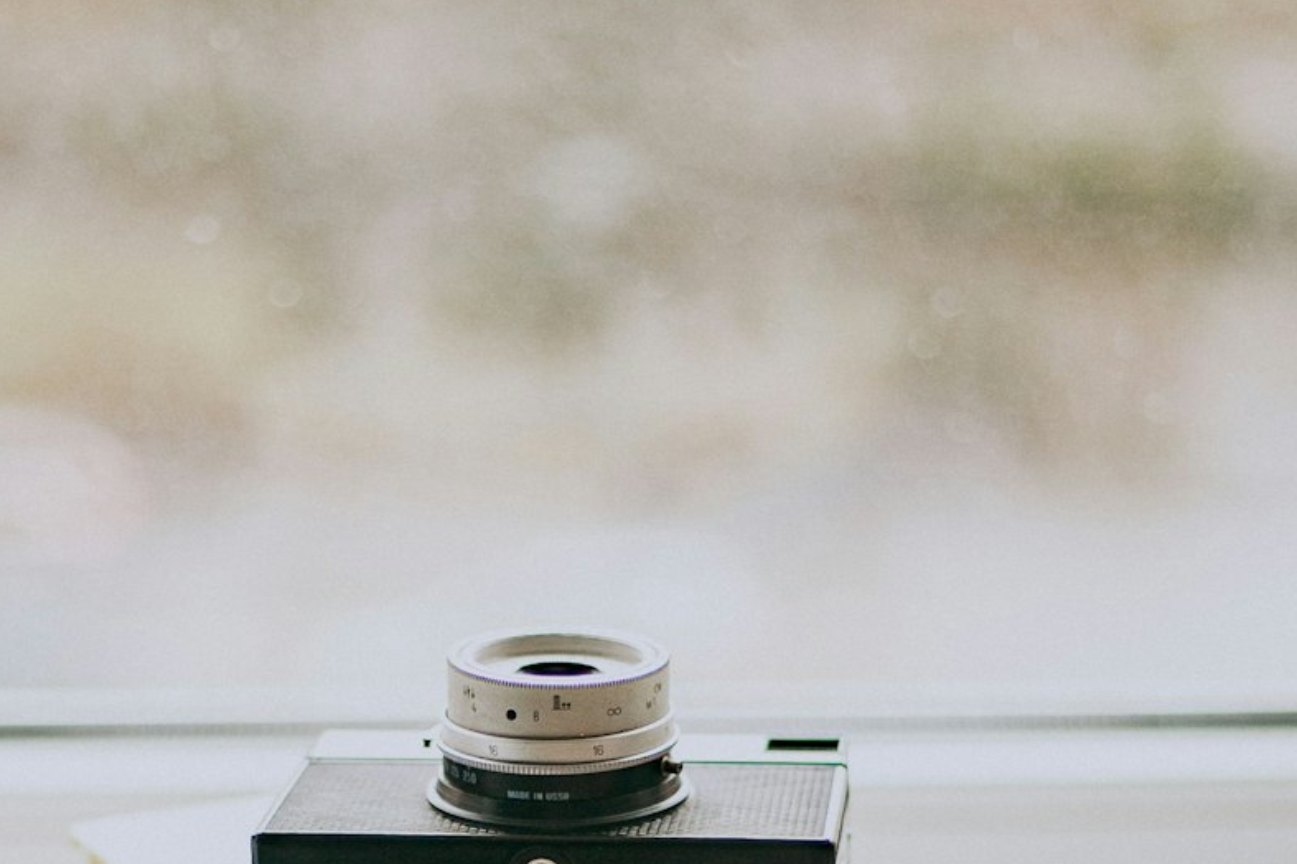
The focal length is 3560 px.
the lens barrel distance to camera = 642mm
the vintage camera distance to camera = 637mm
pixel (x=689, y=849) distance to camera = 636mm
pixel (x=426, y=851) distance to camera = 640mm
pixel (x=500, y=746) distance to camera = 647mm
